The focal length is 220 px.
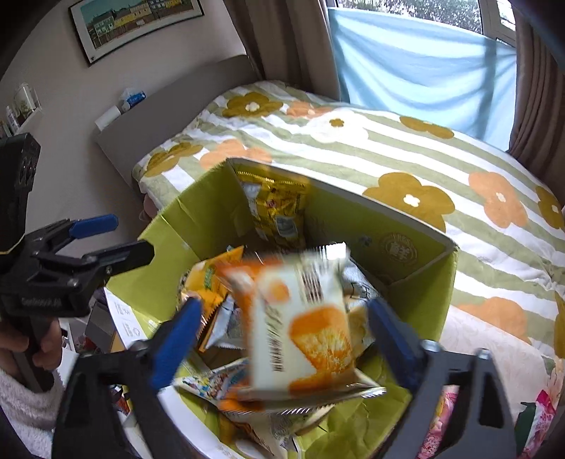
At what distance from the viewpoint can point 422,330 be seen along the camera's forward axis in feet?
0.445

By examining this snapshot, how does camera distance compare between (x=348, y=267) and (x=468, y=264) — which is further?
(x=468, y=264)

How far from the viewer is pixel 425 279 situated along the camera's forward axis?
177 millimetres

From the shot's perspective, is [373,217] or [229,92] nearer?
[373,217]

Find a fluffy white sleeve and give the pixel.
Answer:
(30,413)

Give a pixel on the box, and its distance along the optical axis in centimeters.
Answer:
(406,247), 18.9 centimeters

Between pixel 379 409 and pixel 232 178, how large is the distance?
324 mm

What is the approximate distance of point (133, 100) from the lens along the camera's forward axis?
696 mm

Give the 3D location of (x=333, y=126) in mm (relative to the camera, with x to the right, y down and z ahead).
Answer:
(217, -487, 814)

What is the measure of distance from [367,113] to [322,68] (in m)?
0.489

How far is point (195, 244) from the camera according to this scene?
0.992 ft

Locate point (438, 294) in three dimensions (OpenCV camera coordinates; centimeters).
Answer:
(12.7, 4.4, 14.0)

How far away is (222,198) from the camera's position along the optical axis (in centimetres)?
30.8

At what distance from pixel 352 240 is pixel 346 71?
1344mm

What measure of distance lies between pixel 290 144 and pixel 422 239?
76.9cm

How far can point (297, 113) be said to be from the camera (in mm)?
963

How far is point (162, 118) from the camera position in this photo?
85.9cm

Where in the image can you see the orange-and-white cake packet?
[304, 328]

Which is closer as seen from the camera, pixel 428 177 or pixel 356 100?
pixel 428 177

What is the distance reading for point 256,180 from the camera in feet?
0.786
